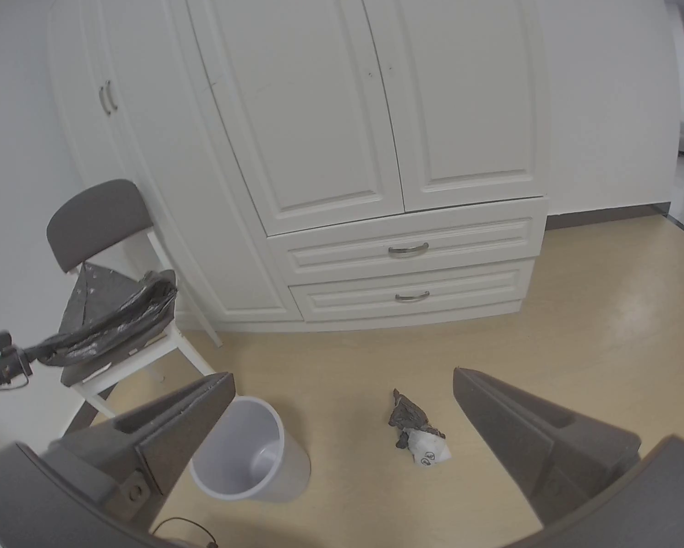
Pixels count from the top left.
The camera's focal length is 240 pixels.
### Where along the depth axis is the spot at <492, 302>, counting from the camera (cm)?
Somewhere near 72.5 cm.

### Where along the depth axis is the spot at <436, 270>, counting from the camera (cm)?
Somewhere near 67.5 cm.

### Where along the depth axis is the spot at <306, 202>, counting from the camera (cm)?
Somewhere near 60.6 cm.

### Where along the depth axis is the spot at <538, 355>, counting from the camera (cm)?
Somewhere near 60.8 cm.

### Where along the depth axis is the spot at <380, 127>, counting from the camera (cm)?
Somewhere near 47.0 cm.

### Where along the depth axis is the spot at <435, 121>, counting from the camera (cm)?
Somewhere near 44.4 cm.

